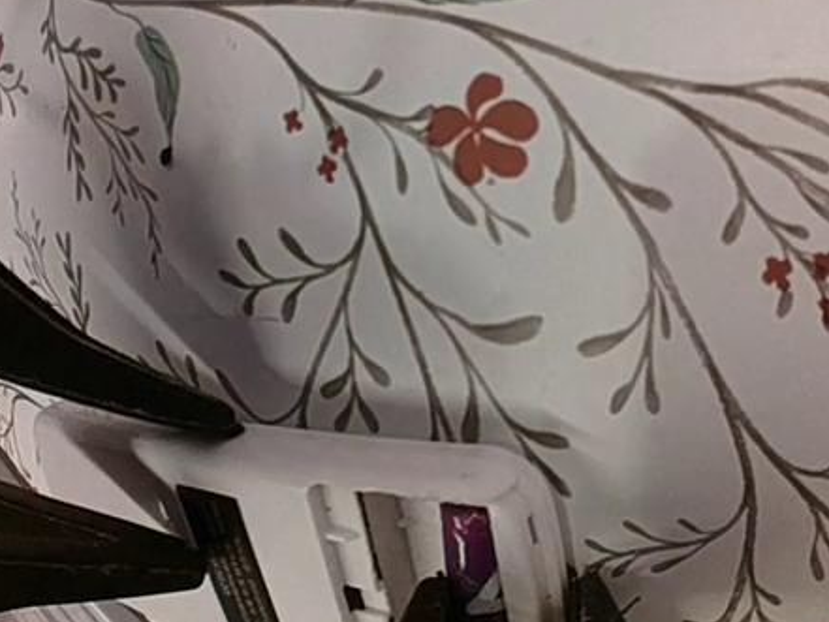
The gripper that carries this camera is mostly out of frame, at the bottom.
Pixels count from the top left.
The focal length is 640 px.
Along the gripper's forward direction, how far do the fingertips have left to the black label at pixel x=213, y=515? 0.010m
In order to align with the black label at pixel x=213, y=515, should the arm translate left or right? left
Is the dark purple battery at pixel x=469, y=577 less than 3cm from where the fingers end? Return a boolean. true
